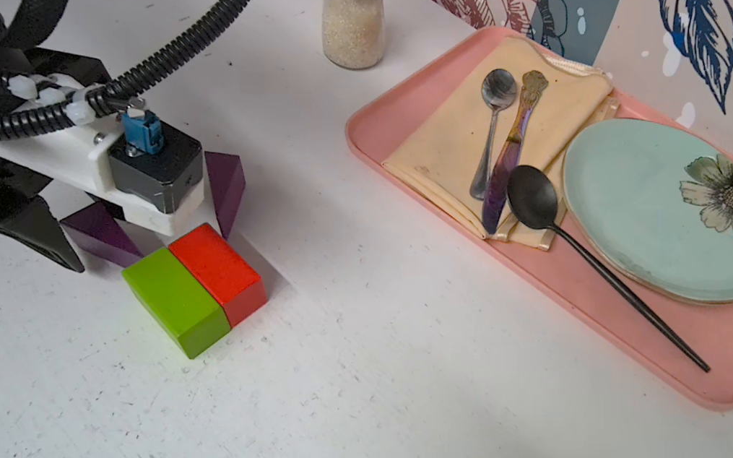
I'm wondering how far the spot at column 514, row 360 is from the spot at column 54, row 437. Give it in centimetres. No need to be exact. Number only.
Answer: 28
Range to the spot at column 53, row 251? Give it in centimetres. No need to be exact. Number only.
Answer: 31
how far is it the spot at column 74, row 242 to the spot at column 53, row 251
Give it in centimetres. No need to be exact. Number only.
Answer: 6
